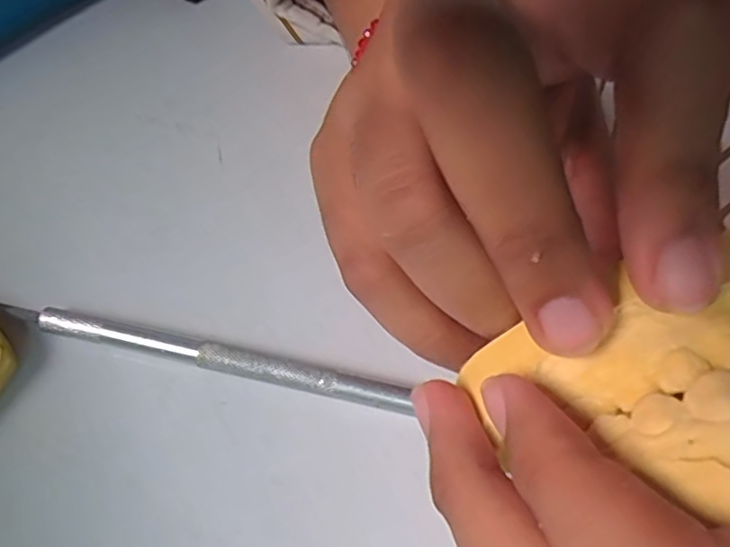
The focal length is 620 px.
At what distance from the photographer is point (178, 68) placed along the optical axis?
11.16 inches

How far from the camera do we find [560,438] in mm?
87

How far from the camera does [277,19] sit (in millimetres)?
245

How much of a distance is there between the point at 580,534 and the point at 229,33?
0.27 metres

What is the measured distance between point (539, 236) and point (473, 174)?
0.043ft

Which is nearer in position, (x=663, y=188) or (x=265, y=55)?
(x=663, y=188)

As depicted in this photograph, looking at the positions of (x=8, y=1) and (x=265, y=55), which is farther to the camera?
(x=265, y=55)

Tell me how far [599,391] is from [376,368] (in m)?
0.09

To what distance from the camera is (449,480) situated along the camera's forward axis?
101mm

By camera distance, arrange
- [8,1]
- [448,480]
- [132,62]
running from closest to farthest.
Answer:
[448,480]
[8,1]
[132,62]

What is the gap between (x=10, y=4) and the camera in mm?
242

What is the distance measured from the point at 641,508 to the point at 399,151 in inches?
2.55

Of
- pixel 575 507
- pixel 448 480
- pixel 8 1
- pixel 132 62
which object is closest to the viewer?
pixel 575 507

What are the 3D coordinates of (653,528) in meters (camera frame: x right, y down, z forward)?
(0.034, 0.030, 0.074)

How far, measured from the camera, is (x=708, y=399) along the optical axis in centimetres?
8.7

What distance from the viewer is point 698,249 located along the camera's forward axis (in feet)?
0.29

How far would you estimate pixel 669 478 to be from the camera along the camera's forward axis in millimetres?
86

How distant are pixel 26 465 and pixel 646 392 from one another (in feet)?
0.54

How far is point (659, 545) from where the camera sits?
2.85 inches

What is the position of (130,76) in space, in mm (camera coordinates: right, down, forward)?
(-104, -87, 275)

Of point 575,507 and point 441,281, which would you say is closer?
point 575,507

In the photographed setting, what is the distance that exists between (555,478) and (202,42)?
0.26 meters

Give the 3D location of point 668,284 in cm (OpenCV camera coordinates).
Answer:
(4.4, 0.2, 9.1)
